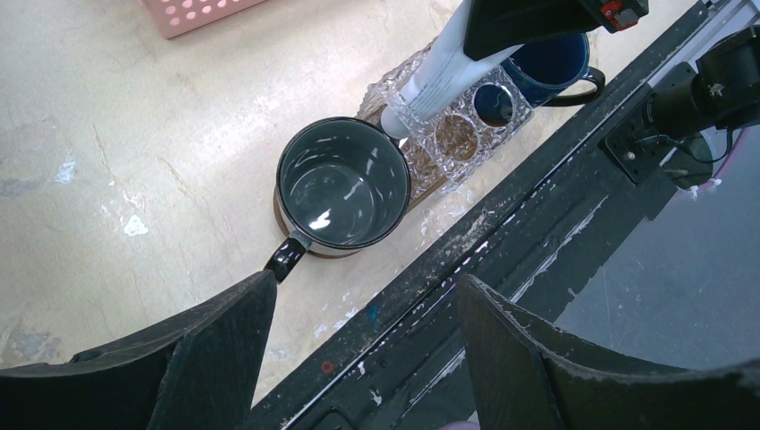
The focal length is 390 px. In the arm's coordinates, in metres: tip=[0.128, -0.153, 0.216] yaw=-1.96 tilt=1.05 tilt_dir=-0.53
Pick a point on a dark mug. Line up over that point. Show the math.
Dark mug: at (344, 183)
Where the gripper would land: (318, 287)
Gap right in the picture: about 0.015 m
Gap up in the picture: about 0.087 m
Picture right, in the arm's axes = (cos(yaw), sin(yaw)) = (cos(-1.96), sin(-1.96)) = (-0.379, -0.925)
Picture up, in the arm's axes = (-sin(yaw), cos(yaw)) = (0.925, -0.379)
Move = gap right * picture right + gap up * picture up = 0.015 * (-0.379, -0.925) + 0.087 * (0.925, -0.379) = (0.075, -0.047) m
New position = tip + move = (0.128, -0.153) + (0.075, -0.047) = (0.203, -0.200) m
Length of the move = sqrt(0.075^2 + (-0.047)^2) = 0.089 m
Lined up already (within 0.02 m)? 0.089 >= 0.02, so no
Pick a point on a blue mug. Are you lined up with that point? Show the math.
Blue mug: at (547, 66)
Where the gripper would land: (318, 287)
Gap right in the picture: about 0.204 m
Gap up in the picture: about 0.210 m
Picture right, in the arm's axes = (cos(yaw), sin(yaw)) = (cos(-1.96), sin(-1.96)) = (-0.379, -0.925)
Picture up, in the arm's axes = (-sin(yaw), cos(yaw)) = (0.925, -0.379)
Move = gap right * picture right + gap up * picture up = 0.204 * (-0.379, -0.925) + 0.210 * (0.925, -0.379) = (0.117, -0.268) m
New position = tip + move = (0.128, -0.153) + (0.117, -0.268) = (0.245, -0.421) m
Length of the move = sqrt(0.117^2 + (-0.268)^2) = 0.292 m
Lined up (within 0.02 m)? 0.292 >= 0.02, so no
